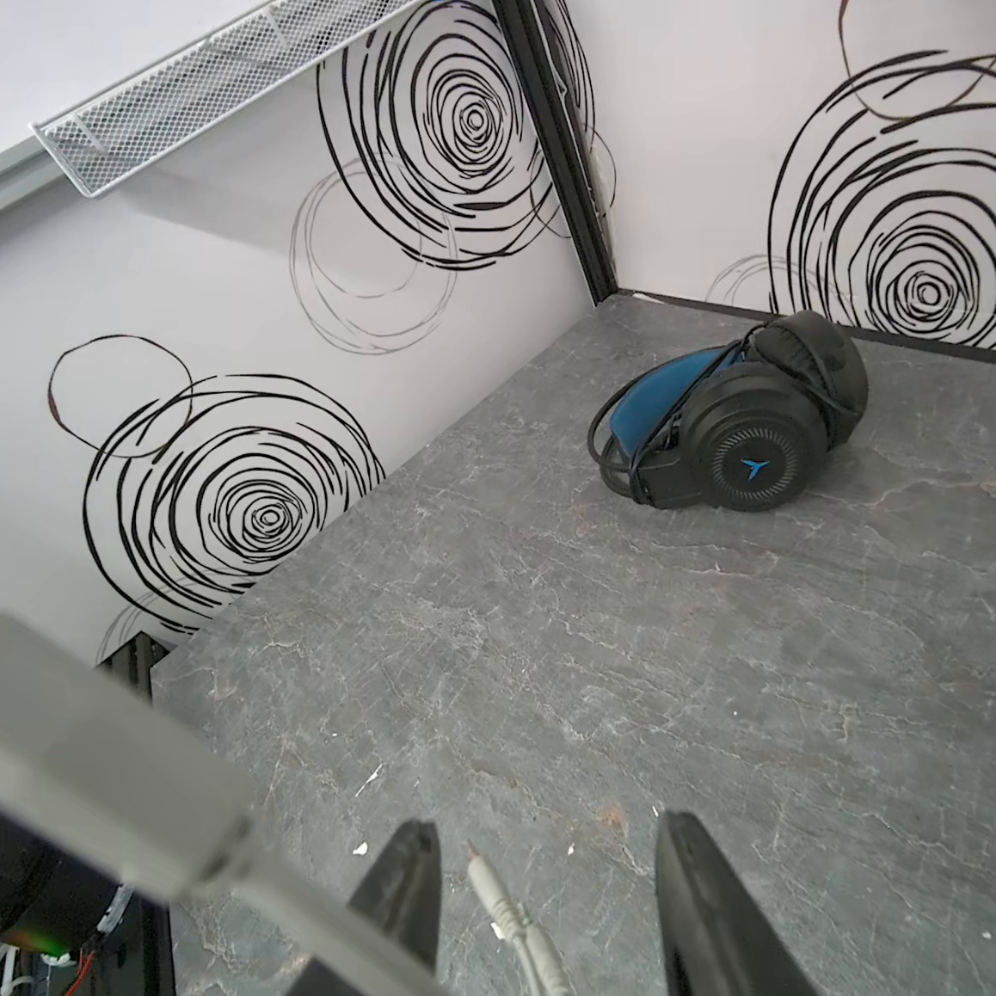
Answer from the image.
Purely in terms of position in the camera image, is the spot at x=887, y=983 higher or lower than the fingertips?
Lower.
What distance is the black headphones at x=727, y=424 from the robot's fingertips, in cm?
33.7 cm.
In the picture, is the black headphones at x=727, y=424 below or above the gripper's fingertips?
Above.
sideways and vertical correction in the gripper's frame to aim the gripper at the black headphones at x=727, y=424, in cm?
12.8 cm to the right, 3.8 cm down.
